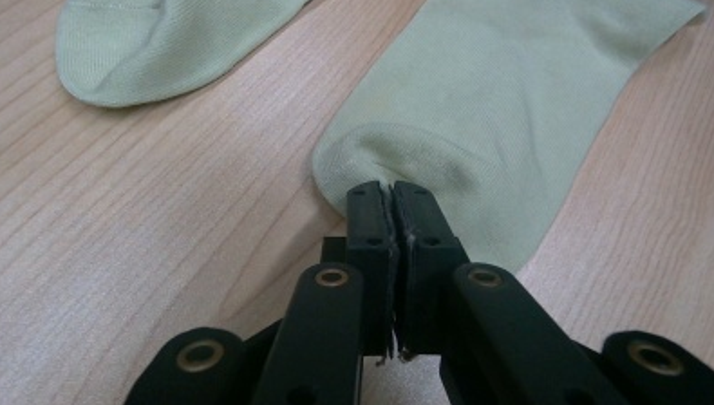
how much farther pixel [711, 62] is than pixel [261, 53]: 3 cm
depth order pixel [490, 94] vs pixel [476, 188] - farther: pixel [490, 94]
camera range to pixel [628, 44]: 15 cm
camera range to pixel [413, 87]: 13 cm
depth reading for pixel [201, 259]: 10 cm
